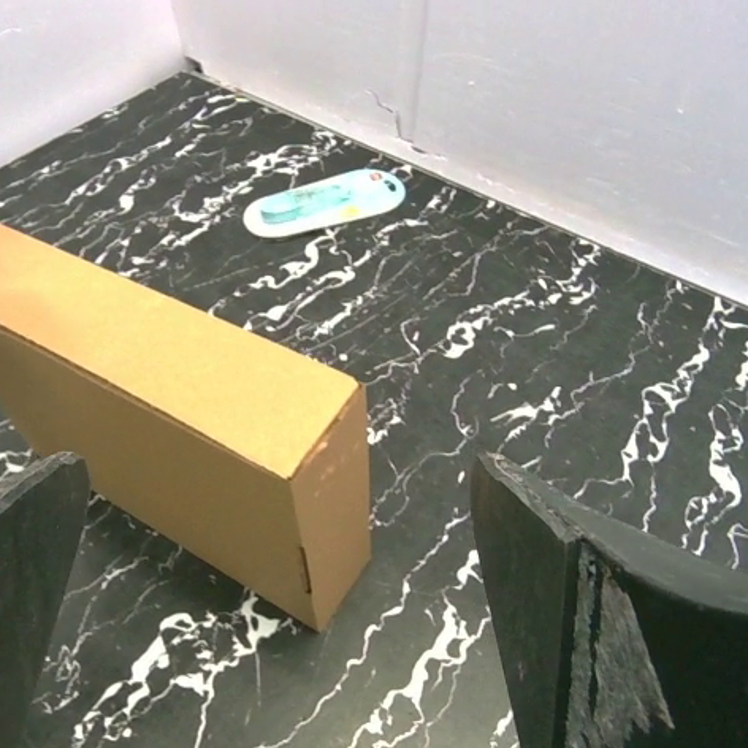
Prompt: Suppose you drive the end effector forward by 14 centimetres. Would you still come up short of the cardboard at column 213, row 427?
Response: no

Prompt: If I wanted my jaws lined up with the cardboard, how far would I slide sideways, in centimetres? Don't use digits.
Response: three centimetres to the left

